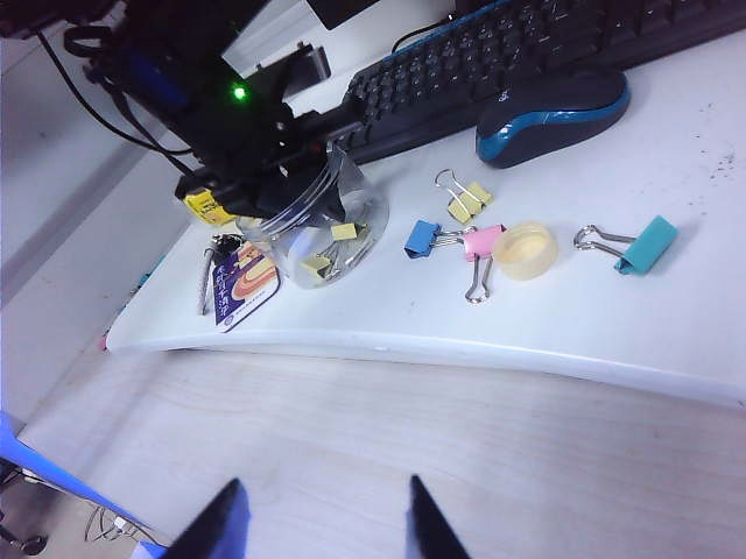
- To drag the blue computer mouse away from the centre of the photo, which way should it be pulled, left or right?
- right
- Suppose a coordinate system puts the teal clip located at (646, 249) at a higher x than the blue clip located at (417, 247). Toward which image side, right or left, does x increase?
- right
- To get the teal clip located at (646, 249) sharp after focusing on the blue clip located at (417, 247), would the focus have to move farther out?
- no
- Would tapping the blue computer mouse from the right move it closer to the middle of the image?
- yes
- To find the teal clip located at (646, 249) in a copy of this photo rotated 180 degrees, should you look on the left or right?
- left
